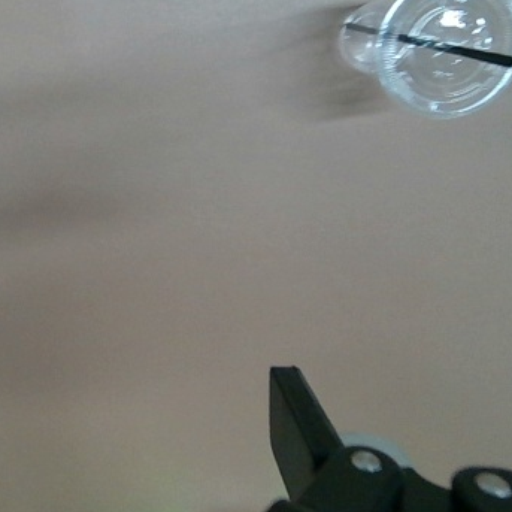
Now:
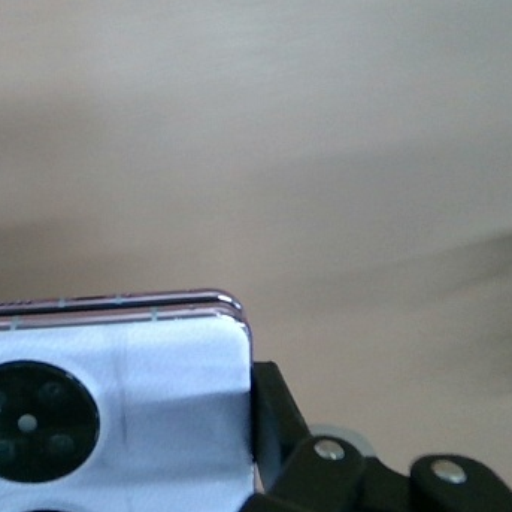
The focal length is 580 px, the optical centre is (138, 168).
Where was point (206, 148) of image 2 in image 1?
out of view
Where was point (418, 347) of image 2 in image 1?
[267, 83]
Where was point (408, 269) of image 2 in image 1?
[260, 29]
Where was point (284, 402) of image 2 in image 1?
on the gripper
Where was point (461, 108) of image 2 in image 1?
out of view
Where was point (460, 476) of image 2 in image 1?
on the gripper
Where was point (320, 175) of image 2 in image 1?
out of view
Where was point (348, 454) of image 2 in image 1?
on the gripper
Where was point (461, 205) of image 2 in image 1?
out of view
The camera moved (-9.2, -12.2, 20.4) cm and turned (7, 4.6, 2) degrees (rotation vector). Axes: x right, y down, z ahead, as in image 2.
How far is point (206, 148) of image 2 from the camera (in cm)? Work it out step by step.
In image 1: out of view, so can't triangulate
Depth ≈ 31.5 cm
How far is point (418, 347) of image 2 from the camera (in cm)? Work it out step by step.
In image 1: (267, 83)
Lens distortion: small
With the camera's turn undone = (267, 83) rotated by (-7, -4.6, -2) degrees = (216, 152)
Disparity in x = 216 - 418 = -202 px
Pixels from centre = 216 - 138 = 78 px
Depth = (focal length × move right - pixels from centre × move ahead) / disparity = (580 × (-9.2) - 78 × 20.4) / (-202) = (-5336 - 1591.2) / (-202) = -6927.2 / (-202) = 34.3 cm
